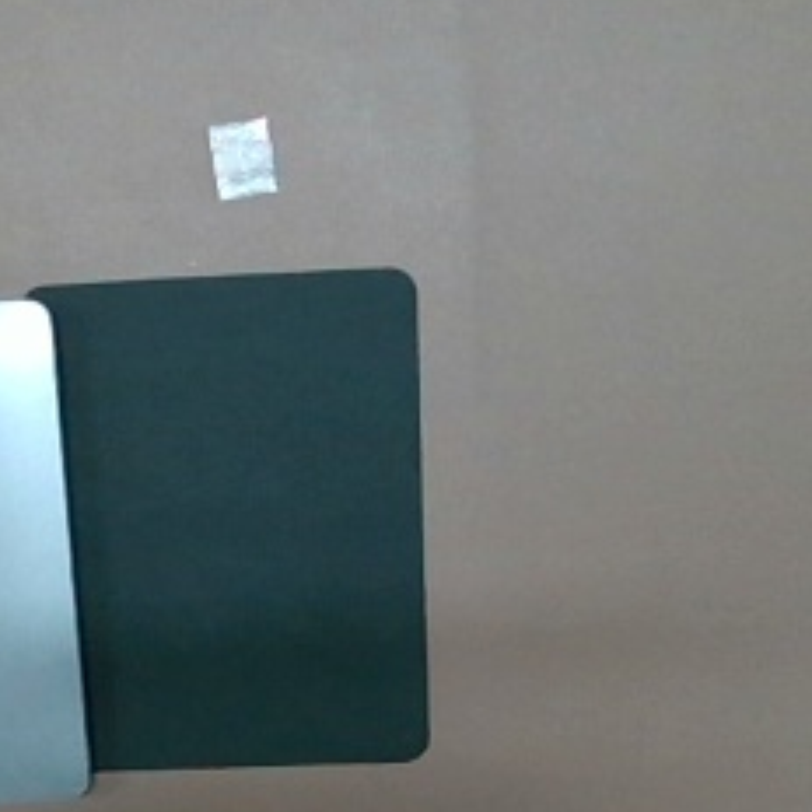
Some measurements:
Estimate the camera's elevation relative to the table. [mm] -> About 564 millimeters.
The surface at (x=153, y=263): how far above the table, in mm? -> About 0 millimeters.
